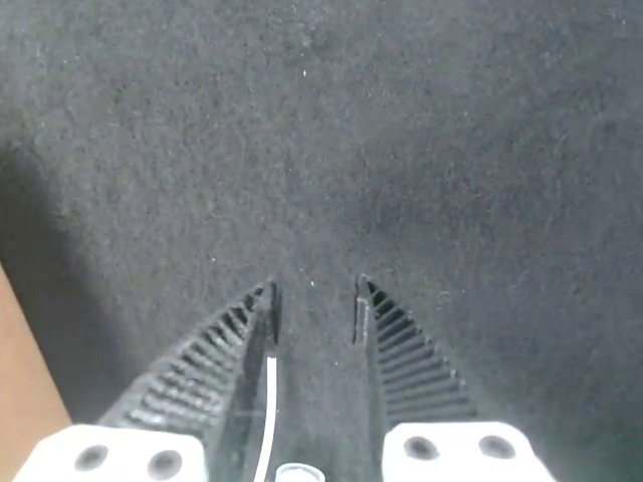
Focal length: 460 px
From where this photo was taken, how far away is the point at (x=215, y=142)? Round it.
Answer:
18 cm.
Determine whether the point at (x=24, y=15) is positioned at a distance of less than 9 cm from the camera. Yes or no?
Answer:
No.
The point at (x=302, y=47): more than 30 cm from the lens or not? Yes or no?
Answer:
No.
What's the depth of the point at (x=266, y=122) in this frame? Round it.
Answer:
17 cm.
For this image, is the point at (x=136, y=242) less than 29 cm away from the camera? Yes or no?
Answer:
Yes.
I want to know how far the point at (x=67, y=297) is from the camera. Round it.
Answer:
18 cm.
